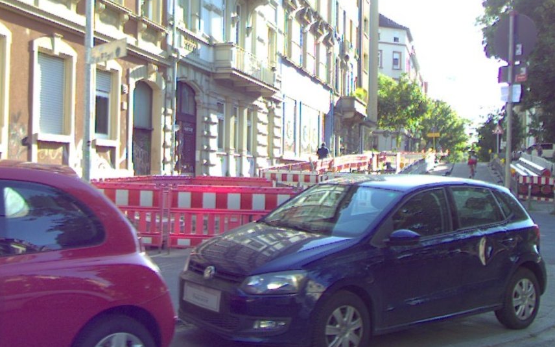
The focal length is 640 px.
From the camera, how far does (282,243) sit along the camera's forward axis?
527cm

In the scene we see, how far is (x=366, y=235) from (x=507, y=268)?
78.2 inches

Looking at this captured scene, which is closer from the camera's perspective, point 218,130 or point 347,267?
point 347,267

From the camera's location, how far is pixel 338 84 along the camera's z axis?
46.0m

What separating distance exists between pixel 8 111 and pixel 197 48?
1001cm

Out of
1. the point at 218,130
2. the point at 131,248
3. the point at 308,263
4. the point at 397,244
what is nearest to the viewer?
the point at 131,248

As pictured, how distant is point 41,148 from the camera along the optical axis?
42.5 feet

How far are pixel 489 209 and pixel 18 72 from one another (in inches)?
365

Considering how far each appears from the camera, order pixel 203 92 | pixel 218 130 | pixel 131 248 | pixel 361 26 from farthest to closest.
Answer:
pixel 361 26
pixel 218 130
pixel 203 92
pixel 131 248

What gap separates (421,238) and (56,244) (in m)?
3.25

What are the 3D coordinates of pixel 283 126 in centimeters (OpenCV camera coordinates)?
(21, -227, 3201)

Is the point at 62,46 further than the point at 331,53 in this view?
No

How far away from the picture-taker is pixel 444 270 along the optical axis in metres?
5.95

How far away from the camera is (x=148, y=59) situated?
17469 mm

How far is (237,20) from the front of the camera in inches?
990

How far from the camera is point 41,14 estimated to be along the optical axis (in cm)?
1271

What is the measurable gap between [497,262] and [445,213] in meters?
0.81

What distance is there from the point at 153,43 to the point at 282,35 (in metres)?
15.6

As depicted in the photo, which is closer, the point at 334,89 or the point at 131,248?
the point at 131,248

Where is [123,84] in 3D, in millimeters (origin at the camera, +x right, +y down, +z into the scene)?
(-4028, -2227, 16260)

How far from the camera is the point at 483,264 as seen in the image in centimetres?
645

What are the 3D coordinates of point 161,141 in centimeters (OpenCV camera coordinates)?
(-345, -93, 1867)

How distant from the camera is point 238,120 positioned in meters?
25.3
